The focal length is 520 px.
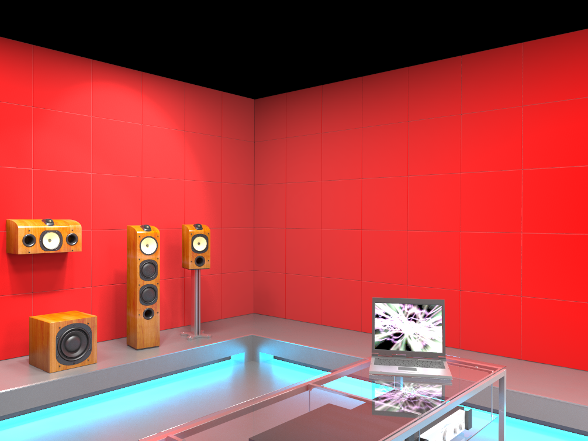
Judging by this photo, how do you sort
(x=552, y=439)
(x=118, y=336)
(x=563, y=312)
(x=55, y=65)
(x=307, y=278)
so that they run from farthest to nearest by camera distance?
(x=307, y=278), (x=118, y=336), (x=55, y=65), (x=563, y=312), (x=552, y=439)

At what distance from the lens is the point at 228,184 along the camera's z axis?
5761 millimetres

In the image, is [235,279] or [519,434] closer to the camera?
[519,434]

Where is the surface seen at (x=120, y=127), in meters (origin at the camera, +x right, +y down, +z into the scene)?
(-1.59, -0.86, 4.76)

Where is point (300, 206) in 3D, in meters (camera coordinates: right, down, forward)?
(0.07, -0.15, 5.60)

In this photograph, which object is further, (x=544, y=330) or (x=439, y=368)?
(x=544, y=330)

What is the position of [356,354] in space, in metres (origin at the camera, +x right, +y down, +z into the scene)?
(0.51, 1.09, 4.23)

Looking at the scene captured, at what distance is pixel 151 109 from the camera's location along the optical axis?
5.01 meters

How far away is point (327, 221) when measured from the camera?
5.36 metres

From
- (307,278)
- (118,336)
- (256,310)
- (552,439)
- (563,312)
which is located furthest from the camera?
(256,310)

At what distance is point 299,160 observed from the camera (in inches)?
221

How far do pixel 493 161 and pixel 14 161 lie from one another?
3828 millimetres

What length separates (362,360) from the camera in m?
2.43

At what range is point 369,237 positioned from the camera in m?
5.02

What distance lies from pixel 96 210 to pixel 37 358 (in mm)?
1362

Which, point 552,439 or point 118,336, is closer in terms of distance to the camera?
point 552,439

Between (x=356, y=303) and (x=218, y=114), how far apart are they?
2.49m

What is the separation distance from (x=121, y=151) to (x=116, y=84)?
23.8 inches

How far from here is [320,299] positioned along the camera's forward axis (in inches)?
213

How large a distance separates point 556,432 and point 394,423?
221 centimetres

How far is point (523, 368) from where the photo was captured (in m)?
3.86

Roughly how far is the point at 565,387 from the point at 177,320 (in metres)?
3.49

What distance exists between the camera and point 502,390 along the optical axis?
7.68 ft
